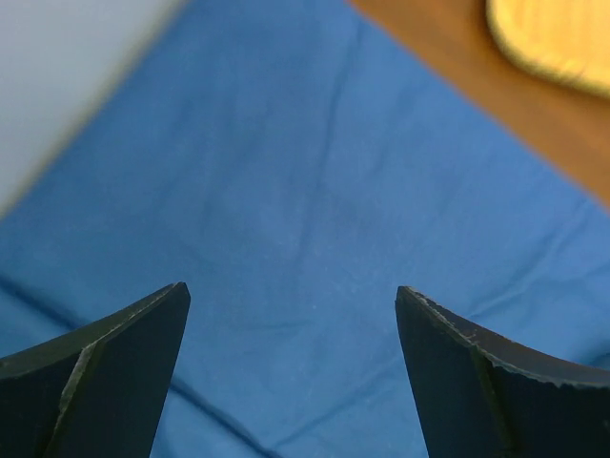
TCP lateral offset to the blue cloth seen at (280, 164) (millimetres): left by 16
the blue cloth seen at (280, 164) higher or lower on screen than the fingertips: higher
